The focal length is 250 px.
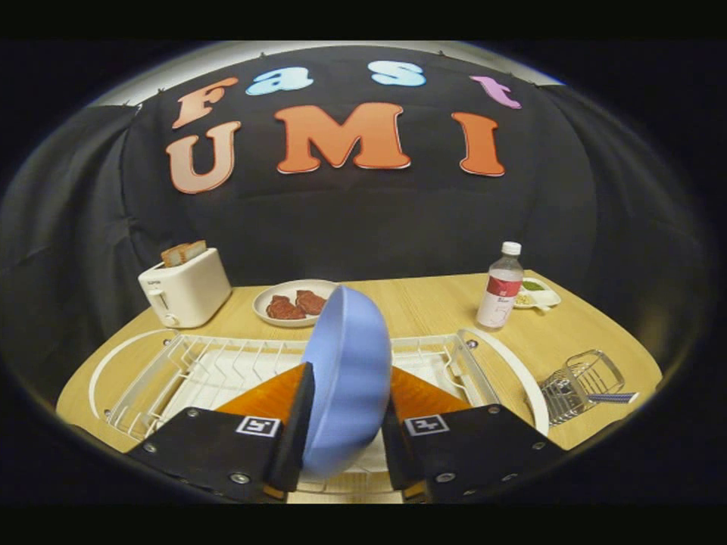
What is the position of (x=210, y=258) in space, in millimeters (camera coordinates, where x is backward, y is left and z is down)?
(-482, 341, -40)

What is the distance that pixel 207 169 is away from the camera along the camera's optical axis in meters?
0.549

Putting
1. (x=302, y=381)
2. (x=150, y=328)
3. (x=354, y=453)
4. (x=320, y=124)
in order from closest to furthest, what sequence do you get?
(x=354, y=453)
(x=302, y=381)
(x=150, y=328)
(x=320, y=124)

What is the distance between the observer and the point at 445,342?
30.1 centimetres

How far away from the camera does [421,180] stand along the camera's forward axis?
0.598 m

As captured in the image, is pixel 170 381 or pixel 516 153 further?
pixel 516 153

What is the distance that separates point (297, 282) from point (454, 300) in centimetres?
36.9

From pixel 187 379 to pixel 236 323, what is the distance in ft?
0.648

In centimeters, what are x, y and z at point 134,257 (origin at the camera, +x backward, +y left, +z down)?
(-58.7, 79.0, -7.3)

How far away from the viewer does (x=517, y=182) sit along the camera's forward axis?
59.7 cm

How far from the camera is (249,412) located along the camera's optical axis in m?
0.076

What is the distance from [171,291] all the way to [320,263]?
0.401 metres

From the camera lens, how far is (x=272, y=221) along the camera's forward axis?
0.624m

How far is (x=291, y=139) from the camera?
53.9cm

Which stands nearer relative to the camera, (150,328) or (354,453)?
(354,453)

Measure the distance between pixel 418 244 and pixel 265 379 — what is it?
1.747 feet

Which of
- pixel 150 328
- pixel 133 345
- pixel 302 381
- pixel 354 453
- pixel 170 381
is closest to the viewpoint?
pixel 354 453

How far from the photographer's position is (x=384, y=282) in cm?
62.3

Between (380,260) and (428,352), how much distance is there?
1.240 ft

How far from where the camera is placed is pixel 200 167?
0.544 m

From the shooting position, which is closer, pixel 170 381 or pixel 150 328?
pixel 170 381

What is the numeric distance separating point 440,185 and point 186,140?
2.496 ft

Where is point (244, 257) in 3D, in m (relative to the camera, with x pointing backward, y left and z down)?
(-0.660, 0.341, -0.052)
